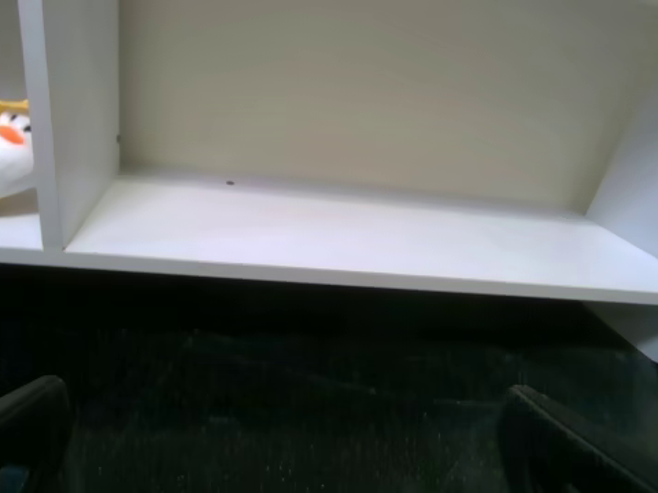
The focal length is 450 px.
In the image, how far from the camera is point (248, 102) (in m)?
0.448

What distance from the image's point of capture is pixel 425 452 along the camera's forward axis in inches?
12.18

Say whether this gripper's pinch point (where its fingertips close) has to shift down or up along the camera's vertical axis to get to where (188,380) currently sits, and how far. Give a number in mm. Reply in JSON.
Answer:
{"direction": "down", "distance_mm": 69}

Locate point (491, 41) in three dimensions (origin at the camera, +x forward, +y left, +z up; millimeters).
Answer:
(464, -160, 204)

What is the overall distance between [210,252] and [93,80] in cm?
16.5

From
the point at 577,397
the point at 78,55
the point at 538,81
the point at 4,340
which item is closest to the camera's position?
the point at 78,55

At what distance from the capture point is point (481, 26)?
1.496ft

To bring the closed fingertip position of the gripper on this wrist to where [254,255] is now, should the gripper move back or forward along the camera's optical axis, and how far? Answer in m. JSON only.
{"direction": "forward", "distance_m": 0.226}

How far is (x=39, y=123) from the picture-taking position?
248 mm

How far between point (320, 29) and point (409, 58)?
0.094 m

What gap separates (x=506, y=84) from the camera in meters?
0.486

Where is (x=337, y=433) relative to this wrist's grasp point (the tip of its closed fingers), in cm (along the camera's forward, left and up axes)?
(21.2, -1.5, -9.8)

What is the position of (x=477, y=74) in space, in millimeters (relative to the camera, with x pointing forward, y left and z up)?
(477, -150, 176)

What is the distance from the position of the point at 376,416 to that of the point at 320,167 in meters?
0.271

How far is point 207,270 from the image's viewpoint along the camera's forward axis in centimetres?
30.7

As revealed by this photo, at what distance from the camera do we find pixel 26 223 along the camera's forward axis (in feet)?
0.989

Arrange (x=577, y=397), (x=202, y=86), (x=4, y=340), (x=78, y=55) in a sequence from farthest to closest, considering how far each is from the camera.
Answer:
1. (x=202, y=86)
2. (x=577, y=397)
3. (x=4, y=340)
4. (x=78, y=55)

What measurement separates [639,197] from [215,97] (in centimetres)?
45.2

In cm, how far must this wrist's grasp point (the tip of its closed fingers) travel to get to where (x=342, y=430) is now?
23.5

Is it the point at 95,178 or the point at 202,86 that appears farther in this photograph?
the point at 202,86

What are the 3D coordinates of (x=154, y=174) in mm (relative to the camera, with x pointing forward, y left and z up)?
(437, 176, 72)

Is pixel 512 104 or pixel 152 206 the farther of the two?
pixel 512 104

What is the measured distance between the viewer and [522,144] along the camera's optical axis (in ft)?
1.712

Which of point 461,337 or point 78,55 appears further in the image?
point 461,337

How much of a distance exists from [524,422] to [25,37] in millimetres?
286

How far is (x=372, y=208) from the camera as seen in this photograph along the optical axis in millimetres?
451

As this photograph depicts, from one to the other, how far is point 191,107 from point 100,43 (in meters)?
0.112
